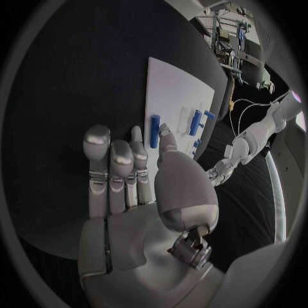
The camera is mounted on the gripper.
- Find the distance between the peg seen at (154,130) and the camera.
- 5.7 in.
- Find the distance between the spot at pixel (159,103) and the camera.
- 5.5 in.
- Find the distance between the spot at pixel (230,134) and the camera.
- 65.7 in.
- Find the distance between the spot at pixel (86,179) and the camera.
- 4.6 in.
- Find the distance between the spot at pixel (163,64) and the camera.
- 4.2 in.
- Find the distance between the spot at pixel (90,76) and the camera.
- 2.5 in.
